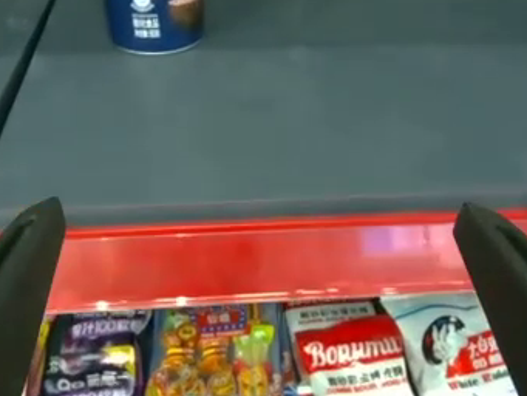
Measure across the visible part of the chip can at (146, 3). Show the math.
True span: about 6.1 cm
Edges: (105, 3), (203, 3)
Apparent span = 203 - 105 = 98 px
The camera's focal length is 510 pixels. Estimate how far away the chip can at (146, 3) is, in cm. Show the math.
Distance = focal length * true span / apparent span = 510 * 6.1 / 98 = 31.7 cm
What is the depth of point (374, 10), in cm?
38.4
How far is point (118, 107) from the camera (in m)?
0.29
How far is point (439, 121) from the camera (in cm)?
28.1
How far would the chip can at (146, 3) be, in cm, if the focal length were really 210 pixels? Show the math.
Distance = focal length * true span / apparent span = 210 * 6.1 / 98 = 13.1 cm
